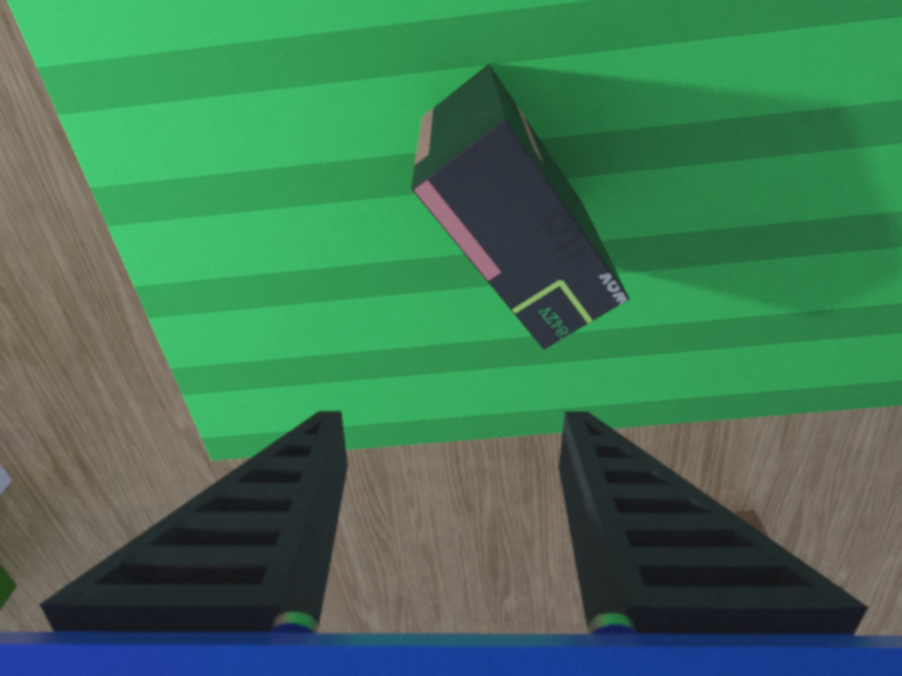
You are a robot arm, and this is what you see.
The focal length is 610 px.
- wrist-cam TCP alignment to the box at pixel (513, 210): 0.02 m right, 0.01 m up
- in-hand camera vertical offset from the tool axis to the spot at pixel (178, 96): 0.03 m up
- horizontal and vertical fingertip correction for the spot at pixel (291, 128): 0.08 m left, 0.01 m up
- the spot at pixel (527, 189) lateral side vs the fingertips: right
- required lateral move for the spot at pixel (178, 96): left
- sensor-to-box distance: 0.21 m
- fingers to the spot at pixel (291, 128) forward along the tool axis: 0.21 m
